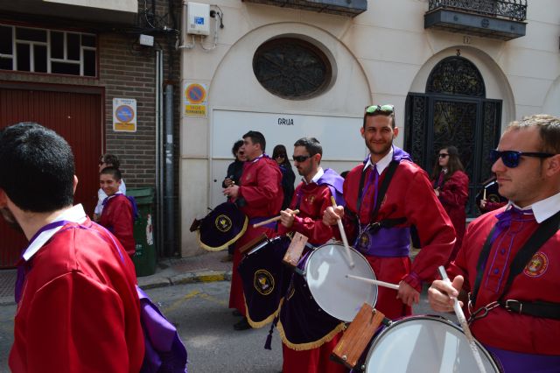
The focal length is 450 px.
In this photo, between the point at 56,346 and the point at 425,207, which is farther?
the point at 425,207

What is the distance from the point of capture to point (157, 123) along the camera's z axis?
7.91 metres

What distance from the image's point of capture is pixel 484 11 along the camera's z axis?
989cm

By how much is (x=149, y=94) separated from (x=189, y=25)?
136cm

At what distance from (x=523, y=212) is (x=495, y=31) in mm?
9424

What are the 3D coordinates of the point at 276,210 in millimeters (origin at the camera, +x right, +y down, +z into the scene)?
(-46, 281, 5273)

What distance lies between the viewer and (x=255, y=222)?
5.18 m

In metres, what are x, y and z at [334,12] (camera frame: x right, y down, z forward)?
(1.07, -3.40, 8.84)

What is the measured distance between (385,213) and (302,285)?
0.78 metres

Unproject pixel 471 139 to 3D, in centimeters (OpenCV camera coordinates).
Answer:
(444, -109, 1051)

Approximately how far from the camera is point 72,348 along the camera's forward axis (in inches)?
49.4

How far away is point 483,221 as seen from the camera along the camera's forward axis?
7.18 ft

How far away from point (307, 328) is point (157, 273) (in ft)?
14.5

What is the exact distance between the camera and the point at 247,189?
502 centimetres

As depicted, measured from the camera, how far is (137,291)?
5.28 feet

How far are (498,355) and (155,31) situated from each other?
287 inches

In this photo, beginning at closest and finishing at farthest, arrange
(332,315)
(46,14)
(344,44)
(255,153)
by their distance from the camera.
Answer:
(332,315)
(255,153)
(46,14)
(344,44)

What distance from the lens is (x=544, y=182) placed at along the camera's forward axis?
1.91 m

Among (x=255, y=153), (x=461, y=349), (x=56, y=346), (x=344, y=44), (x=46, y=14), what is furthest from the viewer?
(x=344, y=44)

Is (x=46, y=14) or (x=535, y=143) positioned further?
(x=46, y=14)

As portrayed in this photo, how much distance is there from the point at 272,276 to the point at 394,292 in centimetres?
119

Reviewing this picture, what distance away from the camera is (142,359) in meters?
1.55
